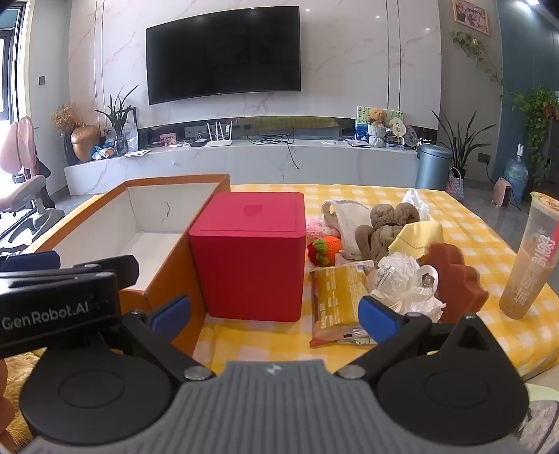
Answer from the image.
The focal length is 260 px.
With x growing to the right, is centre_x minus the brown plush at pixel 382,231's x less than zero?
yes
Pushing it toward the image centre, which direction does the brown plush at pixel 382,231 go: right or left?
left
